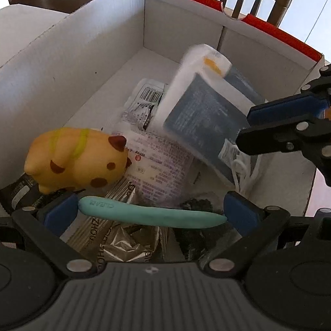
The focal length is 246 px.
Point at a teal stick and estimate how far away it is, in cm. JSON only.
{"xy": [153, 215], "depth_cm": 14.6}
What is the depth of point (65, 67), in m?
0.207
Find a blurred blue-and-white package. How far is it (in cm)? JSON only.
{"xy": [205, 115], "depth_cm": 18.5}
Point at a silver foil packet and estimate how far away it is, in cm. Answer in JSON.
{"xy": [121, 241], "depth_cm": 15.9}
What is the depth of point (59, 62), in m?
0.198
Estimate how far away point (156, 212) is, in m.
0.148
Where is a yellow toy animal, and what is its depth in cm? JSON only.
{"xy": [79, 160], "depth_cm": 15.8}
